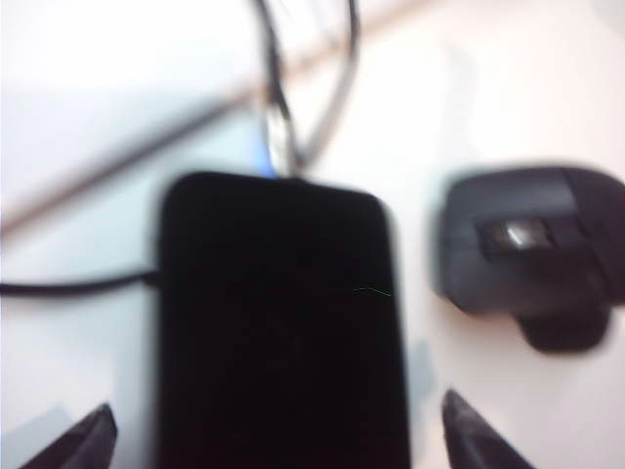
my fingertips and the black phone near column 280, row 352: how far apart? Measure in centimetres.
Approximately 3.9 centimetres

